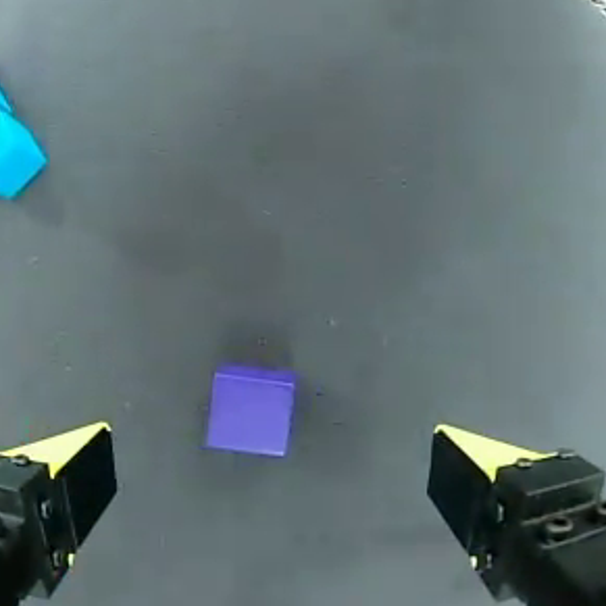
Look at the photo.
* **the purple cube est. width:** 0.03 m.
